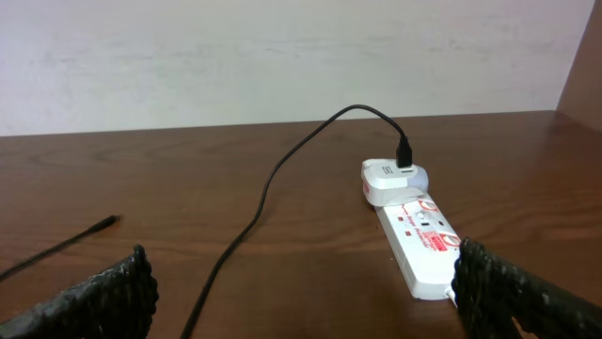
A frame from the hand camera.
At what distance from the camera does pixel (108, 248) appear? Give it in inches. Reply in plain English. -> Close to 13.4 inches.
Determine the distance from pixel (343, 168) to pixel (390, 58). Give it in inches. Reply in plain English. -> Around 9.9 inches, point to point.
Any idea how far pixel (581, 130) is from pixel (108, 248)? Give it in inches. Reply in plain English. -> Just about 29.9 inches.
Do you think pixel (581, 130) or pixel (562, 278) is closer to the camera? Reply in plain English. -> Pixel (562, 278) is closer.
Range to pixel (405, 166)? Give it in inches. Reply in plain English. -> Close to 13.6 inches.
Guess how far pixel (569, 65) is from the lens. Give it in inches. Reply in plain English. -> Roughly 23.1 inches.
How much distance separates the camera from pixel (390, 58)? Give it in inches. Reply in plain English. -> That's 22.2 inches.
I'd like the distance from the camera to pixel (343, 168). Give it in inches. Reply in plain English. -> Pixel (343, 168) sits about 18.1 inches away.
